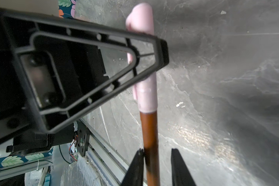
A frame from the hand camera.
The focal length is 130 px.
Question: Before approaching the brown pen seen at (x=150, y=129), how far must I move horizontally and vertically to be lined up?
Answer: left by 0.3 cm, up by 2.4 cm

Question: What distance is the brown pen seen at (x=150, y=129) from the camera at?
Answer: approximately 8.3 cm

